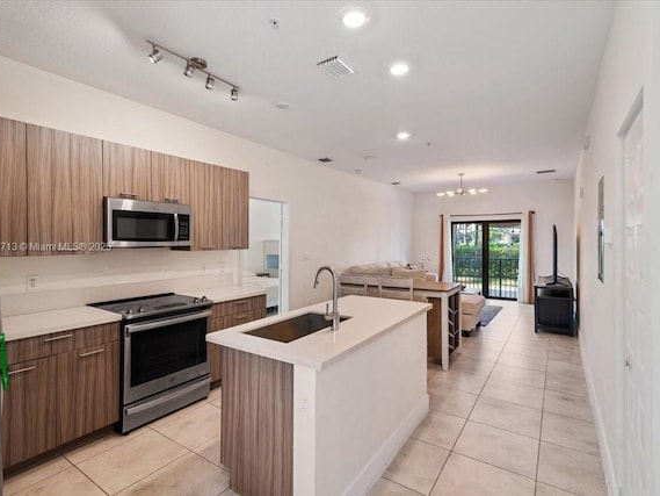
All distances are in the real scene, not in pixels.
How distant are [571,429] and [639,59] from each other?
2.70 m

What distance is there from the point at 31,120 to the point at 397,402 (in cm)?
349

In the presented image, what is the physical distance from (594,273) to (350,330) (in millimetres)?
2363

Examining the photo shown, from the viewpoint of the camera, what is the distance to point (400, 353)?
2505mm

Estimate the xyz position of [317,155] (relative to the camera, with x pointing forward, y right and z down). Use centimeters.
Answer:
(520, -19, -143)

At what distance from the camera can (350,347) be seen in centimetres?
184

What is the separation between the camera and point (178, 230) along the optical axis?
3.19m

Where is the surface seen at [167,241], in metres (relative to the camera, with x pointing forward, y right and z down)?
(3.14, -1.50, -0.06)

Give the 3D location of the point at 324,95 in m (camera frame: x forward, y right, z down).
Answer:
(3.09, -0.05, -1.39)

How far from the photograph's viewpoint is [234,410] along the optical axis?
6.60 feet

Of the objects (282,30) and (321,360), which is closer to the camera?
(321,360)

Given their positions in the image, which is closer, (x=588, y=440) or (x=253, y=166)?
(x=588, y=440)

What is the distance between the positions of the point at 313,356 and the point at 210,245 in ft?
7.52

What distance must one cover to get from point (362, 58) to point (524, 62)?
3.98ft

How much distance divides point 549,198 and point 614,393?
23.0 ft

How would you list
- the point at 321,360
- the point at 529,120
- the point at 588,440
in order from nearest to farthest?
the point at 321,360
the point at 588,440
the point at 529,120

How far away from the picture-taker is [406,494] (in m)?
2.01

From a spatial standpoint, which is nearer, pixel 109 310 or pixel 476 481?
pixel 476 481

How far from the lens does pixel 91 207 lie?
2687mm

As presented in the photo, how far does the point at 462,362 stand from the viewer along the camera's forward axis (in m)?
4.16

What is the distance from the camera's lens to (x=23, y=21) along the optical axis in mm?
2097

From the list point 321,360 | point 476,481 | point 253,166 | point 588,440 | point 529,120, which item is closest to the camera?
point 321,360

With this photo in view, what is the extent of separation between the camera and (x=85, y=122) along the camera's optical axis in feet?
9.56
